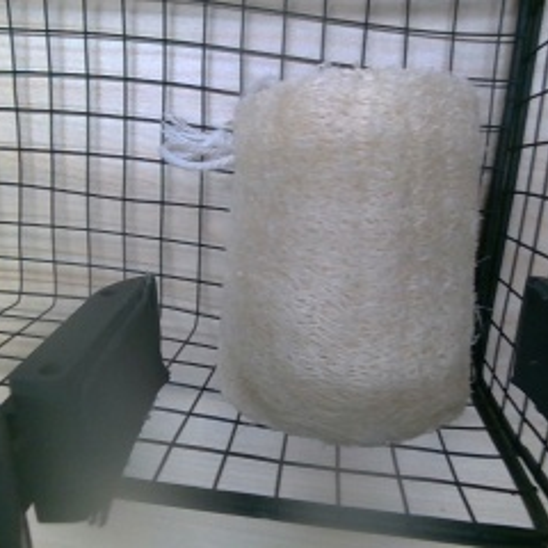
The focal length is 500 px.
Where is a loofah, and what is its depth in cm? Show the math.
Position in the image: (345, 320)
Edge pixels: (339, 440), (363, 71)
Span in pixels = √((363 − 339)² + (440 − 71)²) = 370 px
Actual span ≈ 7.7 cm
Depth = focal length × actual span ÷ span in pixels = 500 × 7.7 ÷ 370 = 10.4 cm
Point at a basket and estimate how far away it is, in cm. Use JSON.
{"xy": [1, 199], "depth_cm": 17.7}
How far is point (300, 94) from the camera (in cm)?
10.1
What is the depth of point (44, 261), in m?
0.179
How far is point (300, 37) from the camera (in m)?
0.153
